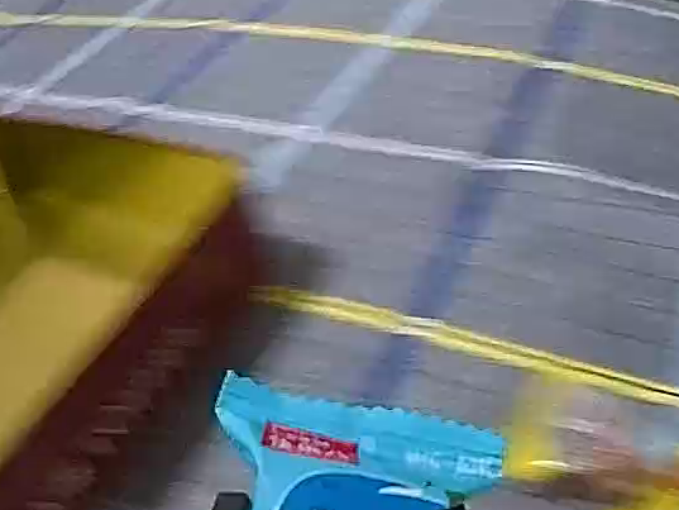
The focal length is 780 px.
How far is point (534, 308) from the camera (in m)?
0.284
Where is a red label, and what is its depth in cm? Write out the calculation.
Pixel: (304, 443)
Opposite edges: (263, 433), (358, 457)
Size in the image = sqrt((358 - 263)^2 + (457 - 433)^2) = 98 px
Actual size ≈ 1.4 cm
Depth = focal length * actual size / size in the image = 780 * 1.4 / 98 = 11.1 cm
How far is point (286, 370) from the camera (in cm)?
27.7
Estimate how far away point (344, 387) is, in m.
0.268
